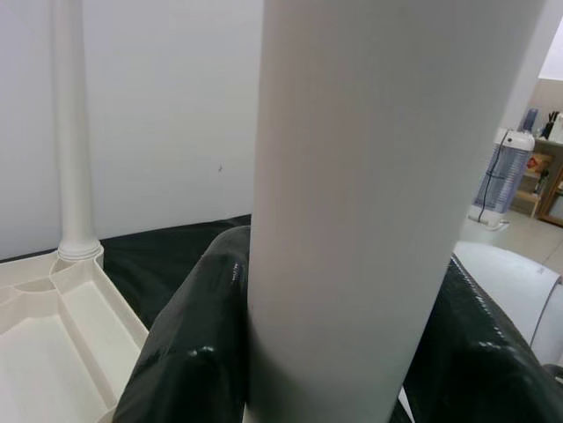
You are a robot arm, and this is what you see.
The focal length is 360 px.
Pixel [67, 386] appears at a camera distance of 12.8 in.
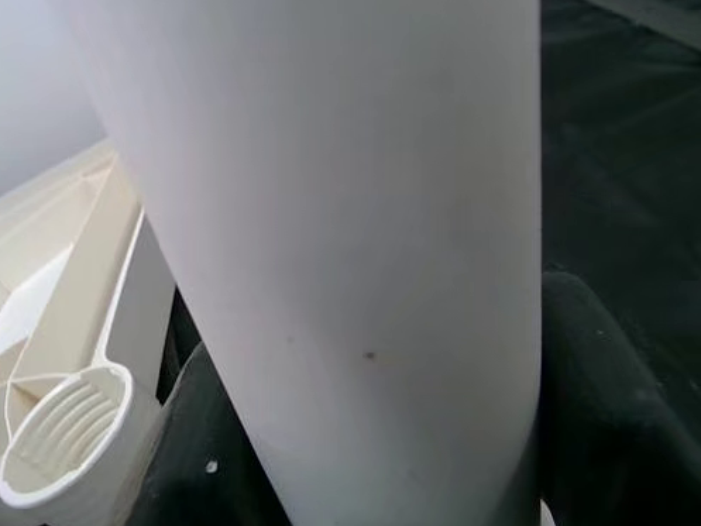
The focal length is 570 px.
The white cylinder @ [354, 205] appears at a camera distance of 2.1 in.
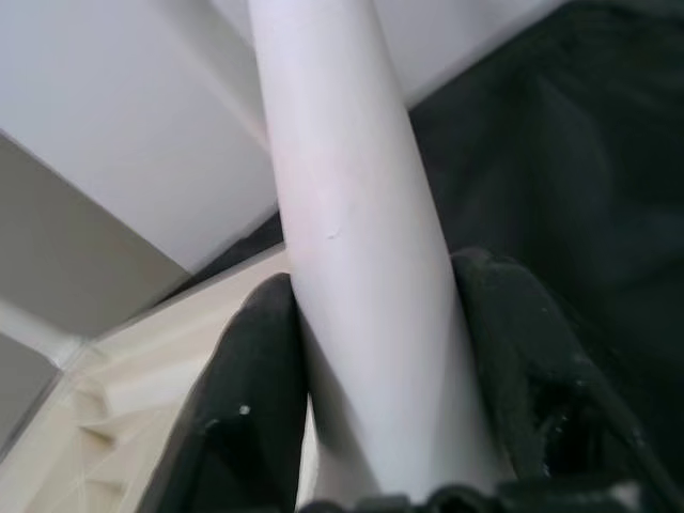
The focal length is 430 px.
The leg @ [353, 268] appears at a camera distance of 2.9 in.
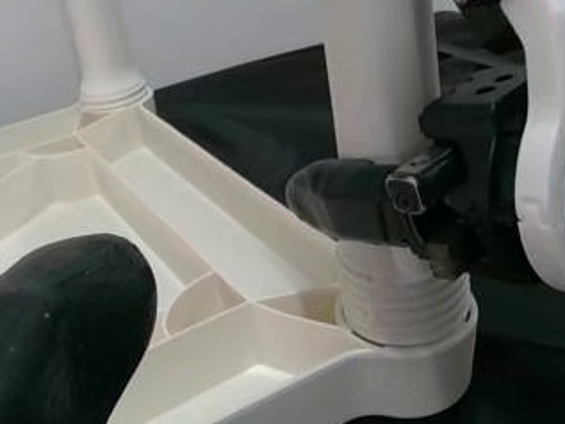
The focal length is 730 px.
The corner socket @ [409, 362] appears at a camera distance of 10.6 in.
